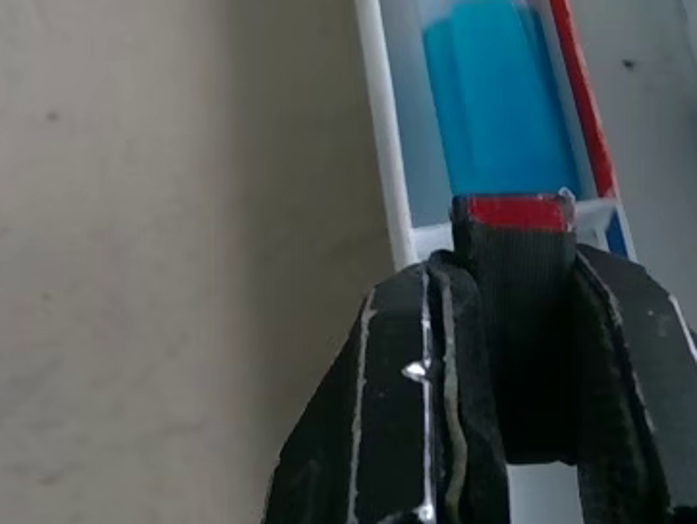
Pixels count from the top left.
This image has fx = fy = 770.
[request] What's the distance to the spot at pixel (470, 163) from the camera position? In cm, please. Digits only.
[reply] 13.5
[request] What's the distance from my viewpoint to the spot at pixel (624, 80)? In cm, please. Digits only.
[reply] 14.9
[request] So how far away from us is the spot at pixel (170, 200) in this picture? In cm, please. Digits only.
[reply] 15.2
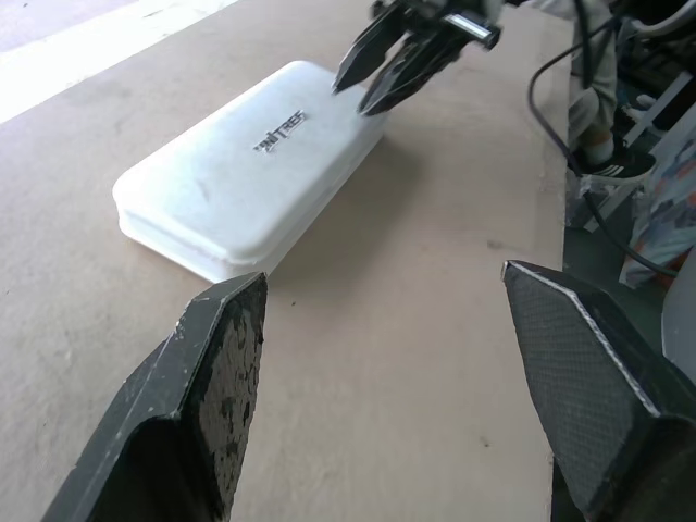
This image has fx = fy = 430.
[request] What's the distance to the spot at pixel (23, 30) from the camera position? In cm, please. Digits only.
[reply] 31.8
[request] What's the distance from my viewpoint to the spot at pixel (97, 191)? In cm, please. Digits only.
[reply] 23.2
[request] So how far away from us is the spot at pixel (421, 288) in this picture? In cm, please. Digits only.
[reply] 23.7
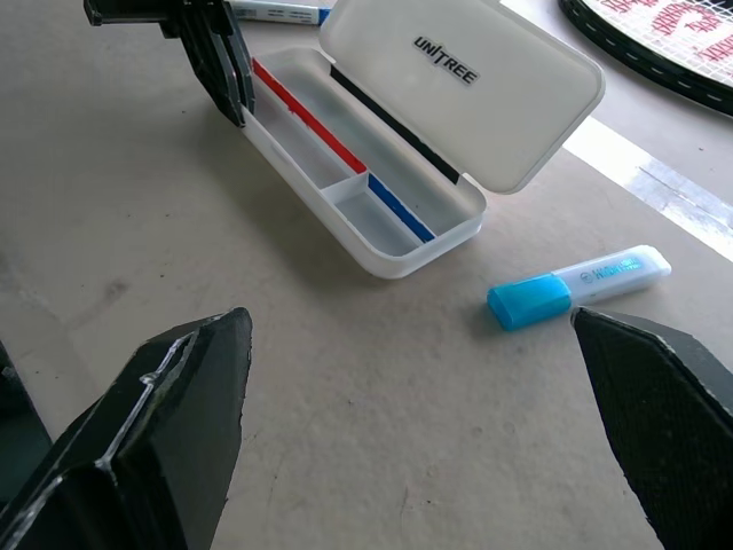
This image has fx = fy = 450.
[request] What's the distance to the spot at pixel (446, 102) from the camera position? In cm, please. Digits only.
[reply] 27.1
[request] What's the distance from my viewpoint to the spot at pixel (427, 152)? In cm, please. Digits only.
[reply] 27.9
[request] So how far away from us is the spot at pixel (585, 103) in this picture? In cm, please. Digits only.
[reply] 23.5
